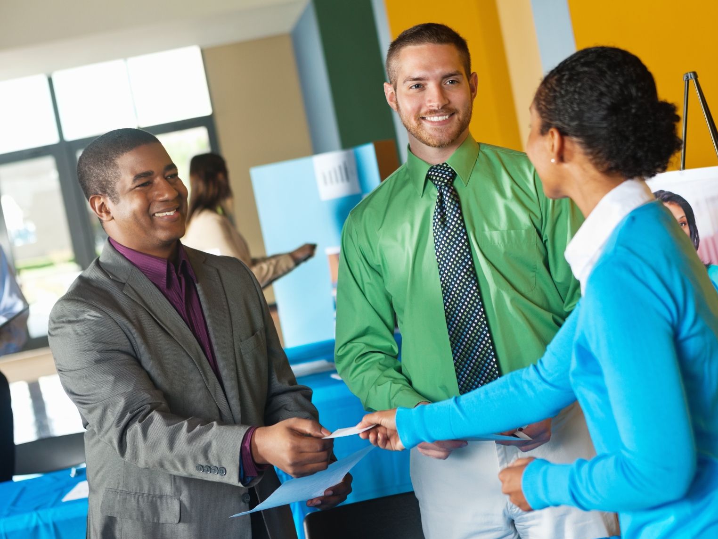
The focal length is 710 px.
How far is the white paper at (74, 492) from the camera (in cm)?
257.2
